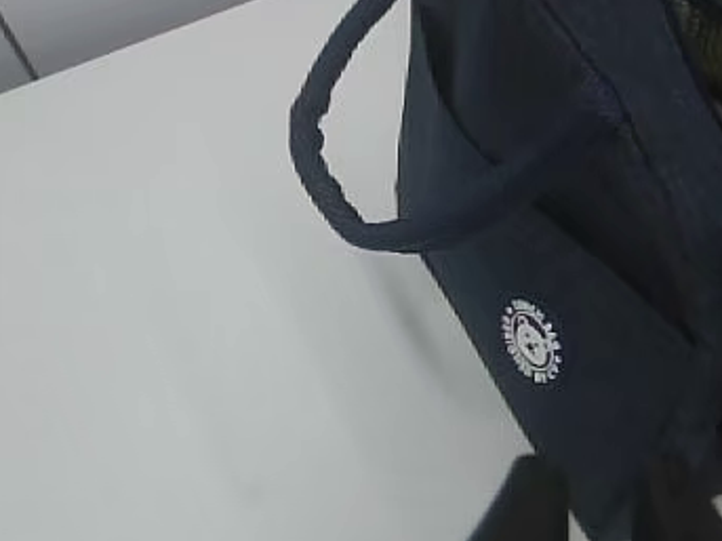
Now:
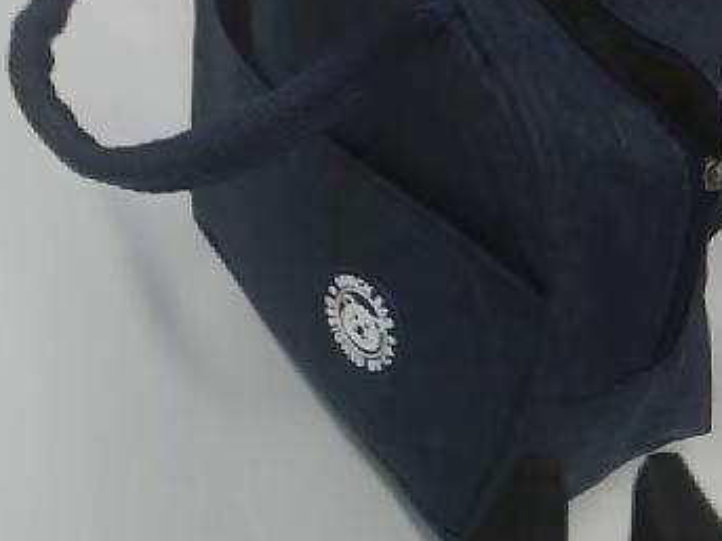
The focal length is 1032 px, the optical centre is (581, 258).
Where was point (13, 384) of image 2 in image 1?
[282, 453]
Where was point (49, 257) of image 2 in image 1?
[297, 340]
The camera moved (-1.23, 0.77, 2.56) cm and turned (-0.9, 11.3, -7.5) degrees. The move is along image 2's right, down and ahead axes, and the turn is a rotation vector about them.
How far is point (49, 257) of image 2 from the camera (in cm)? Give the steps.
Same point in image 1: (297, 340)
Lens distortion: small
With the camera's turn undone = (297, 340) rotated by (0.9, -11.3, 7.5) degrees = (55, 275)
Shift in y = 275 - 257 = 18 px
Pixels from centre = 275 - 258 = 17 px
Depth = (focal length * move down - pixels from centre * move ahead) / shift = (1032 * 0.77 - 17 * 2.56) / 18 = (794.64 - 43.52) / 18 = 751.12 / 18 = 41.7 cm
